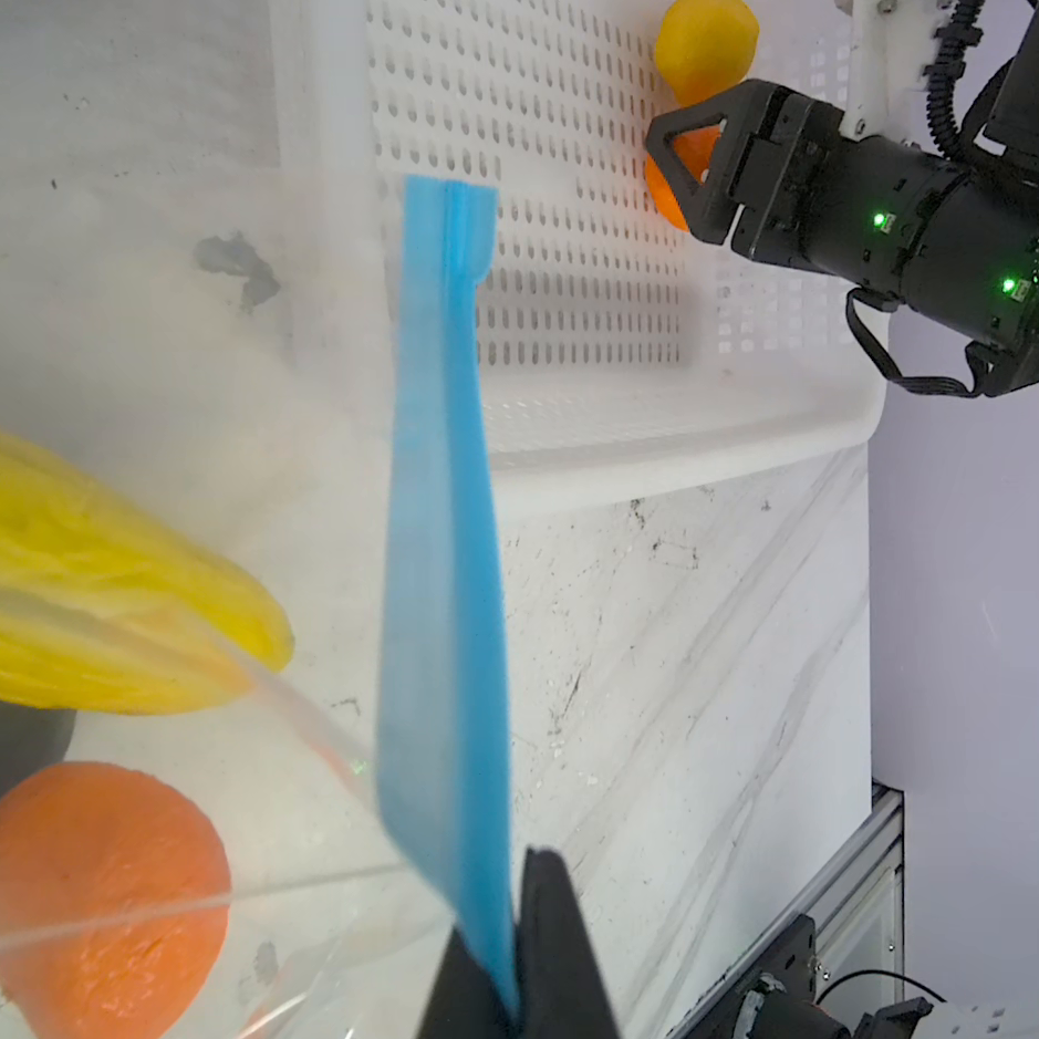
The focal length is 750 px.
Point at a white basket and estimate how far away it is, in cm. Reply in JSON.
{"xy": [677, 366], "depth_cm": 46.2}
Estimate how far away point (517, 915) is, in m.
0.082
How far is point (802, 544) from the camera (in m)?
0.592
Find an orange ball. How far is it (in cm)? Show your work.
Position in the image: (94, 851)
Edge pixels: (21, 785), (182, 1014)
Apparent span = √((182 - 21)² + (1014 - 785)²) = 280 px
True span ≈ 6.7 cm
Depth = focal length · true span / apparent span = 750 · 6.7 / 280 = 17.9 cm
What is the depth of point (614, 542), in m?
0.424
